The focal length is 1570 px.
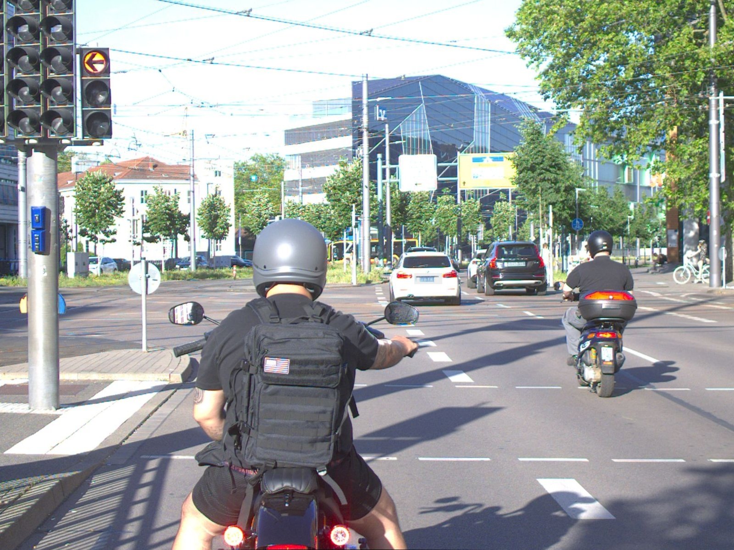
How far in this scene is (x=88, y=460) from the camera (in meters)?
11.0

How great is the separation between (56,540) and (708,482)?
4450mm

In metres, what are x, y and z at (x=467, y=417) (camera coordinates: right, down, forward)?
(0.90, 1.27, 14.10)

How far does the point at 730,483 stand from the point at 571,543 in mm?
2504

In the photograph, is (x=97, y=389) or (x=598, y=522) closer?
(x=598, y=522)

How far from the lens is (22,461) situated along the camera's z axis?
427 inches

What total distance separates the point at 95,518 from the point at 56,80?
19.9ft

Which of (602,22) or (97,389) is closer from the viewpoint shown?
(97,389)

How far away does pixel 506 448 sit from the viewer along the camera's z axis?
12.1 m

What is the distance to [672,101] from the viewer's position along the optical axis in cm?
6240

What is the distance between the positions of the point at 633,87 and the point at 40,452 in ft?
198

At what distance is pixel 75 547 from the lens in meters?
7.96

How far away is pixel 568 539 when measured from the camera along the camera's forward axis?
8.33m

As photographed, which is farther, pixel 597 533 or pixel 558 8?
pixel 558 8

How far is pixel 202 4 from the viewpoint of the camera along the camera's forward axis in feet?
101

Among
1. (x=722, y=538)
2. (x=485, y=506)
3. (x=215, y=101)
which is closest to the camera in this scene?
(x=722, y=538)

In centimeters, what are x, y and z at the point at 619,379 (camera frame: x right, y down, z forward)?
(252, 104, 1572)

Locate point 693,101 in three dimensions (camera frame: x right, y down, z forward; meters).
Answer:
(14.47, -7.62, 69.78)

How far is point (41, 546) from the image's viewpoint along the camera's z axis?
799 cm

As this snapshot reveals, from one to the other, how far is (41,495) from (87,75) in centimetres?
575

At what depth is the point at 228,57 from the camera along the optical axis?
32.6 metres

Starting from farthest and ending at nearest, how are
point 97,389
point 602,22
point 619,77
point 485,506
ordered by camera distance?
point 619,77 > point 602,22 > point 97,389 > point 485,506

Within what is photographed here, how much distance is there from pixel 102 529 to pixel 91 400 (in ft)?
22.1
